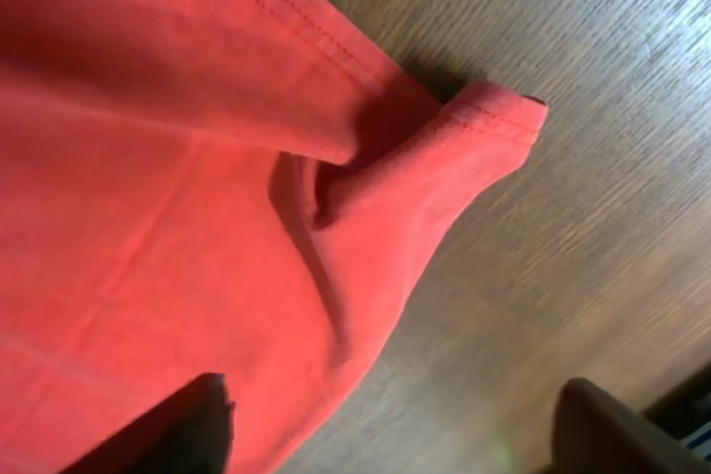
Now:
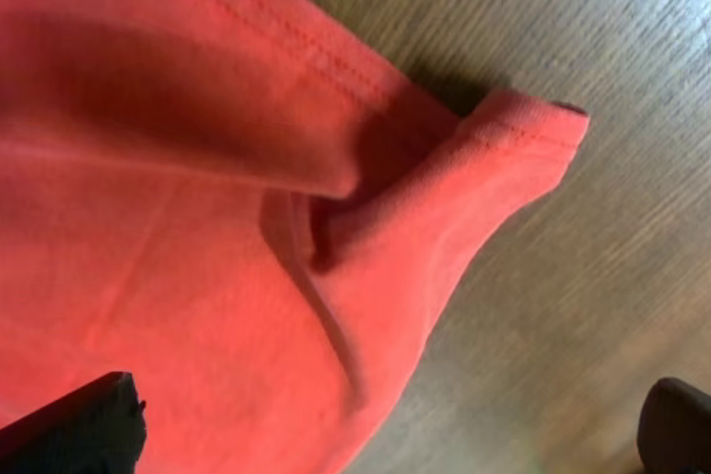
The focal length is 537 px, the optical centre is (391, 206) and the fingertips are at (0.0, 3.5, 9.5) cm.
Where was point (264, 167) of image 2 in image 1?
[278, 135]
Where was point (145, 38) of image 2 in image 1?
[188, 23]
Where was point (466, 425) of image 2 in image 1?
[437, 384]
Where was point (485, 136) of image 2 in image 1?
[463, 117]
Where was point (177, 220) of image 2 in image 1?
[198, 178]
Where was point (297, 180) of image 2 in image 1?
[305, 148]
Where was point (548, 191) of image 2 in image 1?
[515, 170]
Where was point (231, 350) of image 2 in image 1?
[233, 303]
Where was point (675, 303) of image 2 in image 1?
[623, 280]
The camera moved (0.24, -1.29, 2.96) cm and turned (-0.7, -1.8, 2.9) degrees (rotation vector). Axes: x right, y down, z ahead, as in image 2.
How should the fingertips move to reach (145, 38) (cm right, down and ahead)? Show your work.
In image 1: (188, 23)
Lens distortion: small
Without the rotation = (188, 23) rotated by (0.7, 1.8, -2.9) degrees = (197, 28)
Shift in x = 197 - 145 = 52 px
Pixels from centre = 197 - 391 = -194 px
Depth = (focal length * move right - pixels from centre * move ahead) / shift = (537 * 0.24 - (-194) * 2.96) / 52 = (128.88 - (-574.24)) / 52 = 703.12 / 52 = 13.5 cm
Right of the camera = (x - centre x) * depth / focal length = (145 - 391) * 13.5 / 537 = -6.2 cm
Down from the camera = (y - centre y) * depth / focal length = (38 - 206) * 13.5 / 537 = -4.2 cm
From the fingertips = (right, down, depth) - fingertips = (-6.2, -4.2, 13.5) - (0.0, 3.5, 9.5) = (-6.2, -7.7, 4.0) cm
Would closing now pinch that exact spot? no
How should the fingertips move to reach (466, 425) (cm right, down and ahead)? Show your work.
In image 1: (437, 384)
Lens distortion: small
Without the rotation = (437, 384) rotated by (0.7, 1.8, -2.9) degrees = (463, 374)
Shift in y = 374 - 425 = -51 px
Pixels from centre = 374 - 206 = 168 px
Depth = (focal length * move down - pixels from centre * move ahead) / shift = (537 * (-1.29) - 168 * 2.96) / (-51) = (-692.73 - 497.28) / (-51) = -1190.01 / (-51) = 23.3 cm
Right of the camera = (x - centre x) * depth / focal length = (466 - 391) * 23.3 / 537 = 3.3 cm
Down from the camera = (y - centre y) * depth / focal length = (425 - 206) * 23.3 / 537 = 9.5 cm
From the fingertips = (right, down, depth) - fingertips = (3.3, 9.5, 23.3) - (0.0, 3.5, 9.5) = (3.3, 6.0, 13.8) cm
Would closing now pinch that exact spot? no
